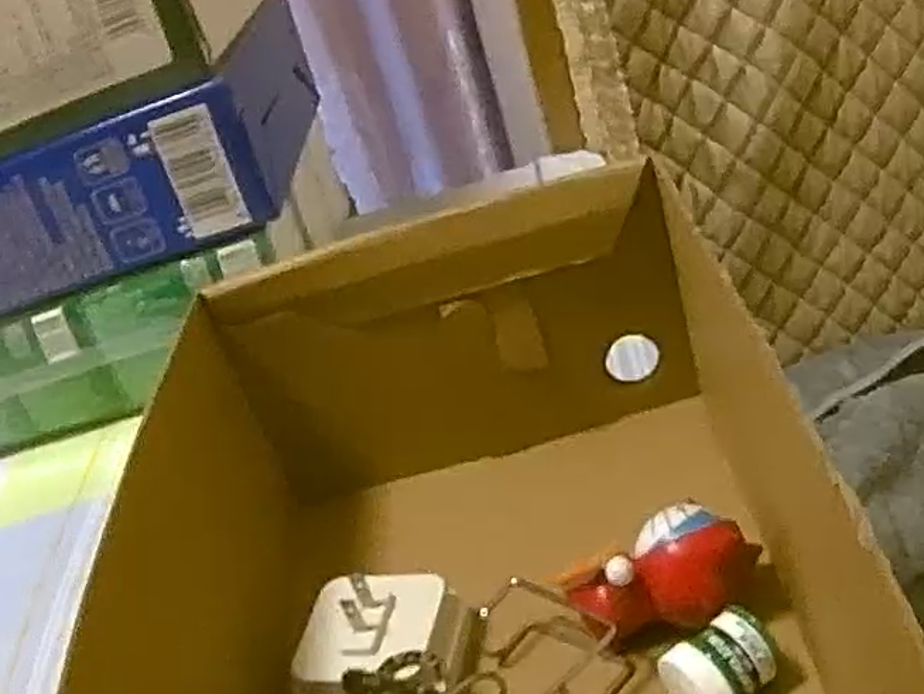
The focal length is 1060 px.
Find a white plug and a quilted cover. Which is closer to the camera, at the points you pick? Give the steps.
White plug: at (370, 625), depth ~ 39.5 cm
Quilted cover: at (852, 74), depth ~ 71.8 cm
Depths: 39.5 < 71.8
Closer to the camera: white plug
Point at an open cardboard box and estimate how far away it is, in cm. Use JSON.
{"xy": [202, 414], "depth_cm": 41.7}
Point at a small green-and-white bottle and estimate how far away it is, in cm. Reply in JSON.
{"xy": [722, 663], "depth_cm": 35.5}
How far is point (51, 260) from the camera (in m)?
0.56
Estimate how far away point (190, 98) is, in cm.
51.0
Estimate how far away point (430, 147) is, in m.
1.63
